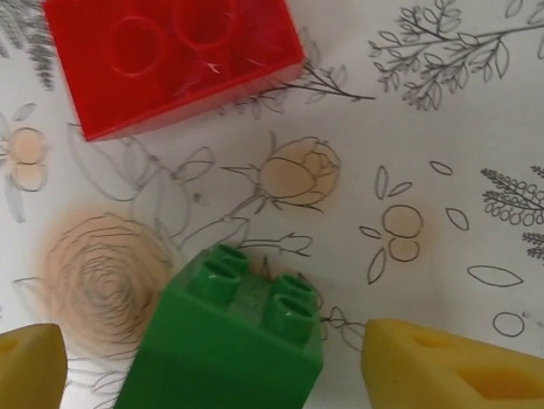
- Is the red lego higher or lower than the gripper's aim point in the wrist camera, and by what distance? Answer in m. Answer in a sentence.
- The gripper-frame vertical offset from the gripper line to the red lego comes out to 0.058 m up.
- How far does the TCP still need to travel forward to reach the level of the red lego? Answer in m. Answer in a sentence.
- The approach depth from the fingertips to the red lego is about 0.025 m.
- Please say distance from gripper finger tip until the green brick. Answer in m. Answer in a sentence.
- From the fingertips, the distance to the green brick comes to 0.012 m.
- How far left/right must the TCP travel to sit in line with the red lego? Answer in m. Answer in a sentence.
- Relative to the jaws, the side-to-side position of the red lego is 0.006 m to the left.
